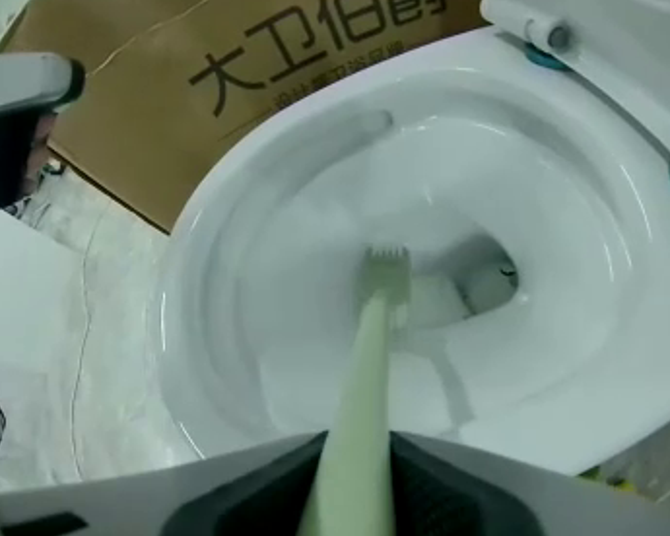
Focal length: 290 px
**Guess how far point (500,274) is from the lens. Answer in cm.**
The depth is 39.9 centimeters.

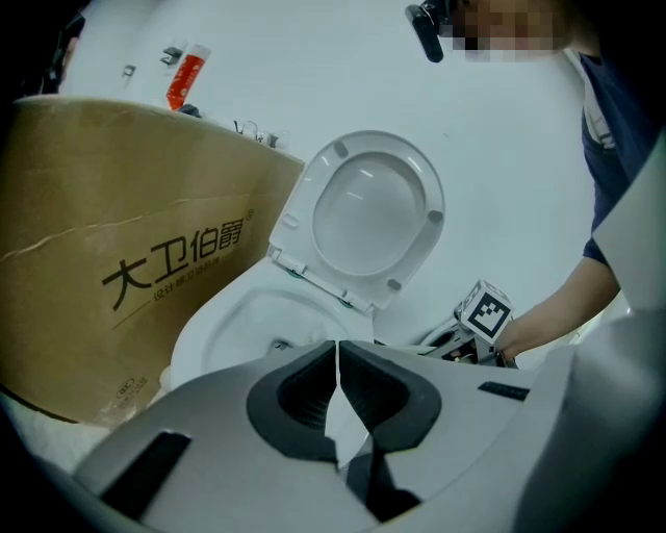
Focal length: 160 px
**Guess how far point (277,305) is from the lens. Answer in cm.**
The depth is 40.6 centimeters.

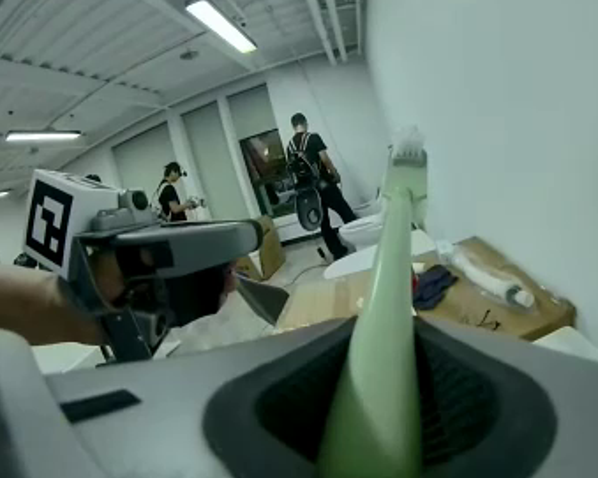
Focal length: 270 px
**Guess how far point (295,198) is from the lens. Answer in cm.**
The depth is 287.3 centimeters.

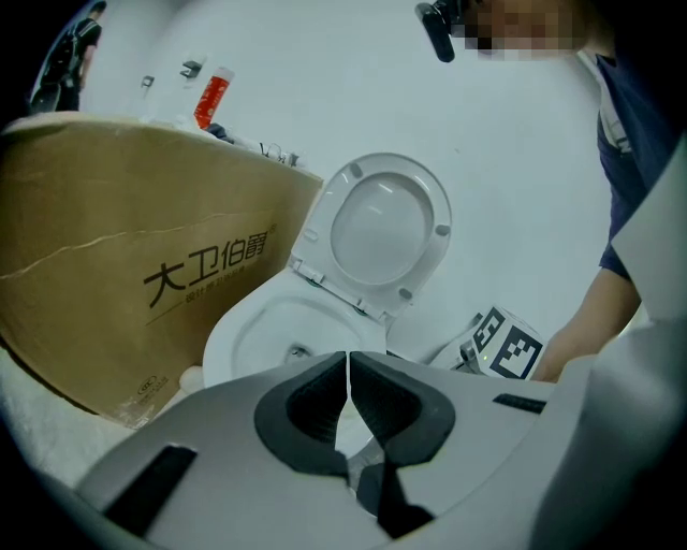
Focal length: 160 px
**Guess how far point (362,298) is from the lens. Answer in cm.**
The depth is 46.8 centimeters.

